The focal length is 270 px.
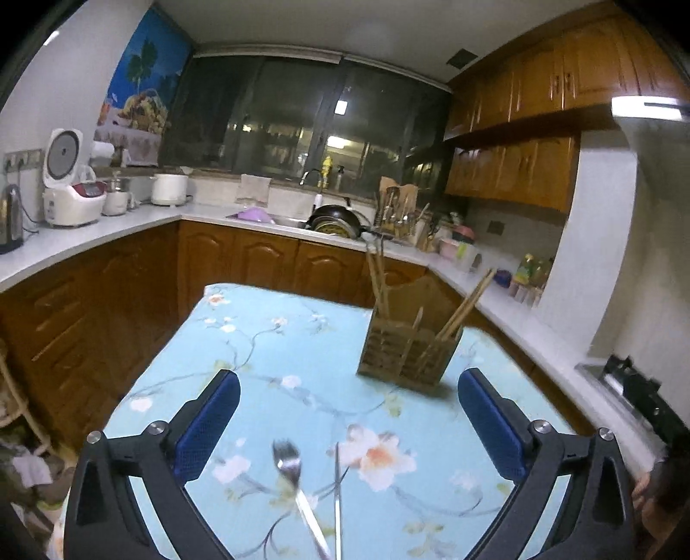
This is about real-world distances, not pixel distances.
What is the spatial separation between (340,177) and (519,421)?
1977 mm

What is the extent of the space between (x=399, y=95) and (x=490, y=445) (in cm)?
220.8

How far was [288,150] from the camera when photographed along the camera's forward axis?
175.7 cm

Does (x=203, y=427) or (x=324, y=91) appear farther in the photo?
(x=324, y=91)

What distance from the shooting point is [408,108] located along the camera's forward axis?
1.638 metres

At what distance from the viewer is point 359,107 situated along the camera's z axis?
164.8cm

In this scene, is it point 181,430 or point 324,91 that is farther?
point 324,91

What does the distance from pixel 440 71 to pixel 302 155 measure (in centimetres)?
118.0

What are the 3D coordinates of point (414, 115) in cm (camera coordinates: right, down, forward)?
(49.8, -136.0, 165.6)

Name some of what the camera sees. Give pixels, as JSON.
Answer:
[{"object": "floral blue tablecloth", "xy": [258, 336]}]

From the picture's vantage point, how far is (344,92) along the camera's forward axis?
1608mm

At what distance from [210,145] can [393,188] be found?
4.753ft

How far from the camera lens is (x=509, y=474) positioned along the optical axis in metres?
0.062

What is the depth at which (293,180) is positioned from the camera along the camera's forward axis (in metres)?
1.820

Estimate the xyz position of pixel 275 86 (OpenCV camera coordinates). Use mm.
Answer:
(-543, -1621, 1580)

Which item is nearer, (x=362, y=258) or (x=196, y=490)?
(x=196, y=490)

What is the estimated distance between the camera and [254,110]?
164.0 centimetres

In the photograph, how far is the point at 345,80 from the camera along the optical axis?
5.153 ft
